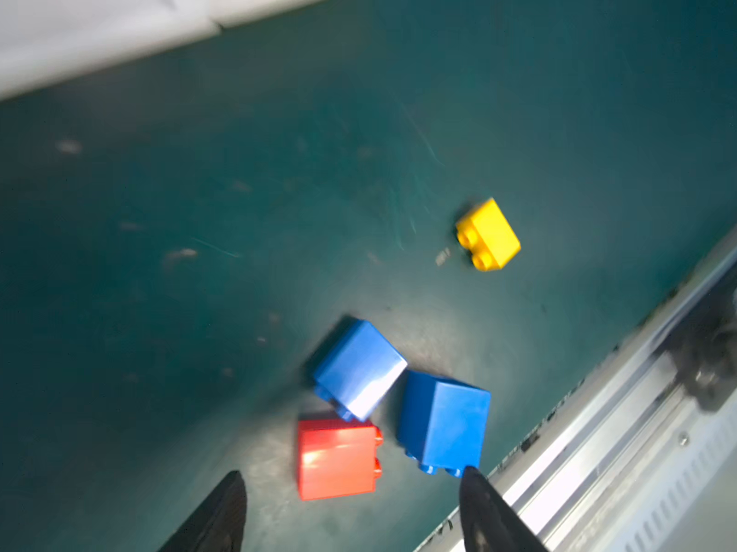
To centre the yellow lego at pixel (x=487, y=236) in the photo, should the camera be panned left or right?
right
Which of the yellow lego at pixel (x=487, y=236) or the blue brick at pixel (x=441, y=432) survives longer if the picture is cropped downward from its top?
the blue brick
